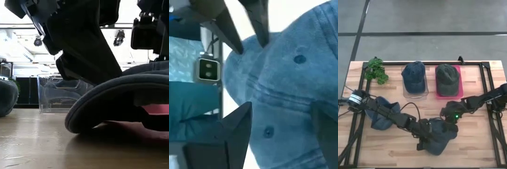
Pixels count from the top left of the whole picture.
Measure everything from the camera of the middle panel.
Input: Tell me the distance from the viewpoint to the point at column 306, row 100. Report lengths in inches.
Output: 4.3
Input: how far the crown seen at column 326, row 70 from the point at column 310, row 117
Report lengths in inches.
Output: 1.4
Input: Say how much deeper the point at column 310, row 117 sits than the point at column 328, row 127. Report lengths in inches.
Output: 1.1
